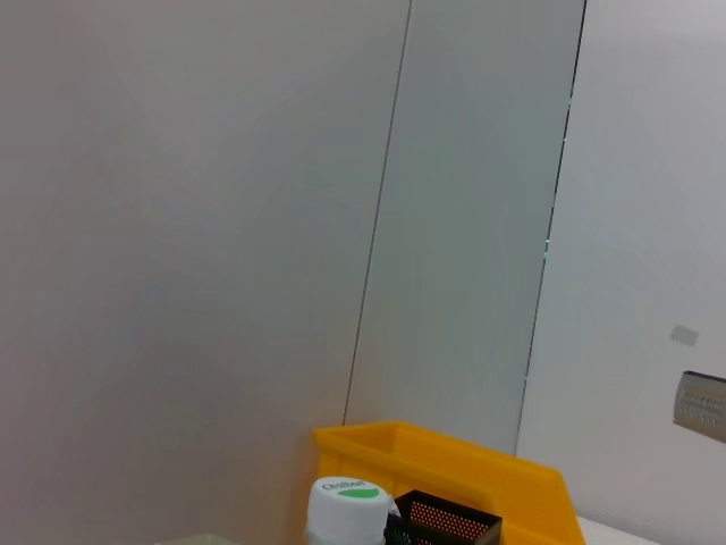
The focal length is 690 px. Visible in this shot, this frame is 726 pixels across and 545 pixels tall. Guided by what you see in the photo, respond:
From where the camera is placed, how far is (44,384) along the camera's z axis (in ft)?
1.495

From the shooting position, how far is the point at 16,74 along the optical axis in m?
0.414

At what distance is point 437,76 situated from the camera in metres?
0.752

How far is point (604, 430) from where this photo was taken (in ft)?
3.159

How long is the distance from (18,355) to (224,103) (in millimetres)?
234

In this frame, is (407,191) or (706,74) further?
(706,74)

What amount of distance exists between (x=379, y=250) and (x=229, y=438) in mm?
245

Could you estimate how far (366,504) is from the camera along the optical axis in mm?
265

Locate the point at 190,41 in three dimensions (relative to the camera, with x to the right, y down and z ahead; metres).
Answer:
(-0.119, -0.169, 0.503)

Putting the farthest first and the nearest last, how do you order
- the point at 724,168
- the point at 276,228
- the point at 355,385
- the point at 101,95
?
the point at 724,168 > the point at 355,385 > the point at 276,228 > the point at 101,95

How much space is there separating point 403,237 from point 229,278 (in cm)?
24.0

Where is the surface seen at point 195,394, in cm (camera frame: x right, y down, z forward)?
(-12.7, 9.5, 55.1)

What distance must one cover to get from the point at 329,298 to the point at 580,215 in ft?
1.643

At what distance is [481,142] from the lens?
0.842m

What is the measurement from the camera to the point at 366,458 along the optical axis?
1.988 ft

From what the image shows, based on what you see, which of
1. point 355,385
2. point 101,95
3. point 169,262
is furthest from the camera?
point 355,385

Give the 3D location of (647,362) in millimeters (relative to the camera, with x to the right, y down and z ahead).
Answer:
(394, 118, 941)

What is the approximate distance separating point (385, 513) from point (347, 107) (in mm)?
448

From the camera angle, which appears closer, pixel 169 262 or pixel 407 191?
pixel 169 262

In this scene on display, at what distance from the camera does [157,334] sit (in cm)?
51.6

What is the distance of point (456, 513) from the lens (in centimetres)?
52.1

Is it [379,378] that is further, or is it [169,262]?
[379,378]

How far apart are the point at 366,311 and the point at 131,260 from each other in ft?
0.924
